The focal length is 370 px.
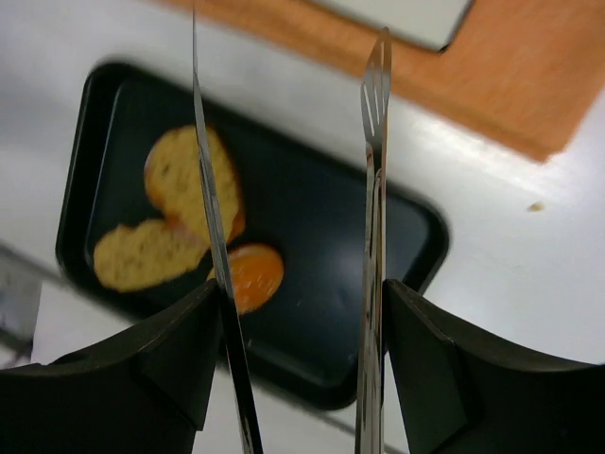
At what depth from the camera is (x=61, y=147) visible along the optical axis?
369 mm

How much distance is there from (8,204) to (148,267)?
19.8cm

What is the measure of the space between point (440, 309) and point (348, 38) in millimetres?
233

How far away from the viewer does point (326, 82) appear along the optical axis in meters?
0.302

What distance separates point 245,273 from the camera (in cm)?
32.6

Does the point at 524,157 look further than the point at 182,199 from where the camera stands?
No

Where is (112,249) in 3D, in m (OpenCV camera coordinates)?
(-0.184, 0.016, 0.347)

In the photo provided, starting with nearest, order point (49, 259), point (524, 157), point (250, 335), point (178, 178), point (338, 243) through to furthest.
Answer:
point (524, 157), point (178, 178), point (338, 243), point (250, 335), point (49, 259)

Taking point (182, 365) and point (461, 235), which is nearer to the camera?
point (182, 365)

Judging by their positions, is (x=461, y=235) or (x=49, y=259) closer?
(x=461, y=235)

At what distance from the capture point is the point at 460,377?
0.247 ft

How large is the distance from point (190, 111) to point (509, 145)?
0.872ft

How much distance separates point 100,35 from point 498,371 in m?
0.397

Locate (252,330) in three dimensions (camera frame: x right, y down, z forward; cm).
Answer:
(-5.9, 10.3, 38.8)

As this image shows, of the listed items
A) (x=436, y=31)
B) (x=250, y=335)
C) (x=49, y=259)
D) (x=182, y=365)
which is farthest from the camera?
(x=49, y=259)

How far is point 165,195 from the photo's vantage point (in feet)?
1.027

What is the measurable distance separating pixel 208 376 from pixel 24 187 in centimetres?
39.4

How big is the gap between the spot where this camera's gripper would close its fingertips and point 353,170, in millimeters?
182

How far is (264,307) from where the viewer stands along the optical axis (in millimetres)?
377

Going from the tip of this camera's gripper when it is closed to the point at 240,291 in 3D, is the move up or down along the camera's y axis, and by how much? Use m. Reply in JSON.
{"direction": "down", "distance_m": 0.031}

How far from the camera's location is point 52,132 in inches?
14.43

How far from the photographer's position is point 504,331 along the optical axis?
33.4 cm

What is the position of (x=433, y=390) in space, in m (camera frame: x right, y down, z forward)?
(0.031, 0.039, 0.091)

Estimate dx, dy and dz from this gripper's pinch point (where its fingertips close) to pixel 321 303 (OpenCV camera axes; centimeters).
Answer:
(1.5, 4.8, 21.4)

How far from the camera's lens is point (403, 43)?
0.265m

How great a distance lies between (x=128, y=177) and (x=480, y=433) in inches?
14.77

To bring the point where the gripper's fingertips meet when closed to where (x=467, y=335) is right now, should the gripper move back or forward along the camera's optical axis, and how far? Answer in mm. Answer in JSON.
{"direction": "back", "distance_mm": 61}
